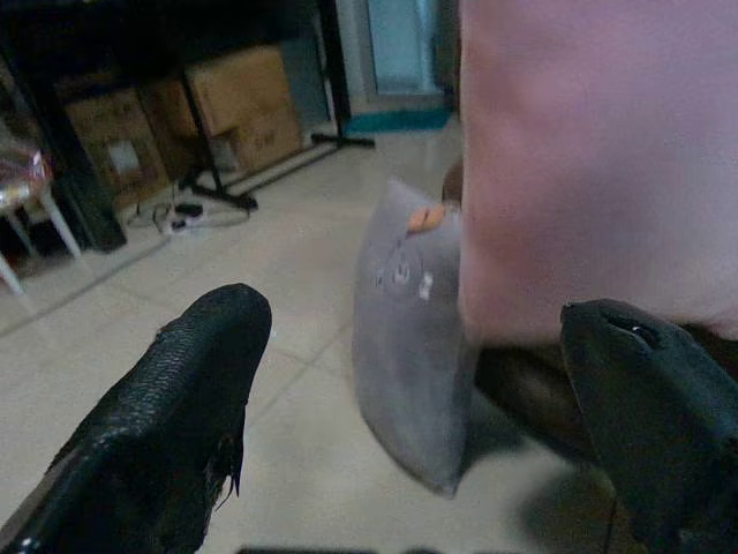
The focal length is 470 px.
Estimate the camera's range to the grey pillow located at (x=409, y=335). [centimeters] 57.9 cm
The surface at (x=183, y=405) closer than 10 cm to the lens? yes
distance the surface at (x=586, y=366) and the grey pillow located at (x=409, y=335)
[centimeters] 49.3 cm
